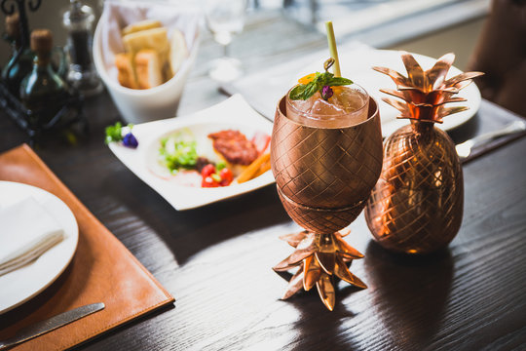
Query: Would you say the copper pineapple cup seen at (323, 194) is wider than 0.11 m?
Result: No.
Query: Camera-to-white bowl range, in meters?
Result: 0.969 m.
Query: I need the actual distance from the white plate seen at (377, 81) to the copper pineapple cup seen at (323, 194), not the on-screen one. Give it in meters.
Result: 0.371 m.
Query: Ignore everything else; how wide is the white bowl, in meters?
Result: 0.130 m.
